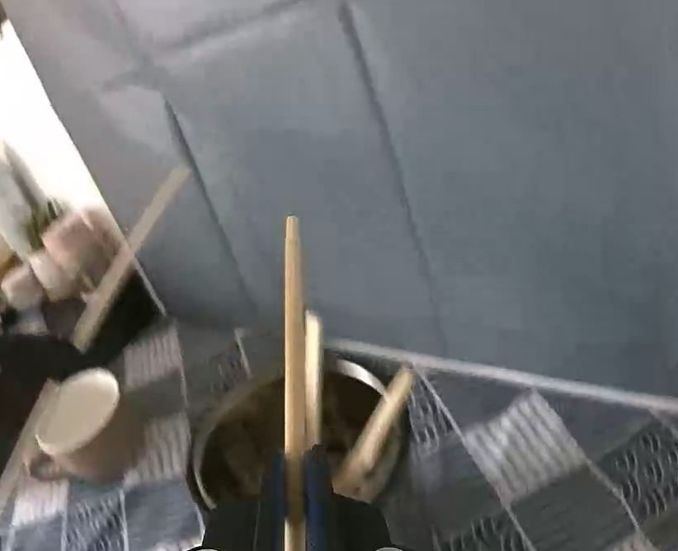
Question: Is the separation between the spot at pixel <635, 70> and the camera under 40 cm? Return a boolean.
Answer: true

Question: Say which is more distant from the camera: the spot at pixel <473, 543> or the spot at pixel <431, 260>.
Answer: The farther one is the spot at pixel <431, 260>.

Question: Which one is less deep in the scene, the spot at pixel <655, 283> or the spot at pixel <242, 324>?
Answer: The spot at pixel <655, 283> is closest.

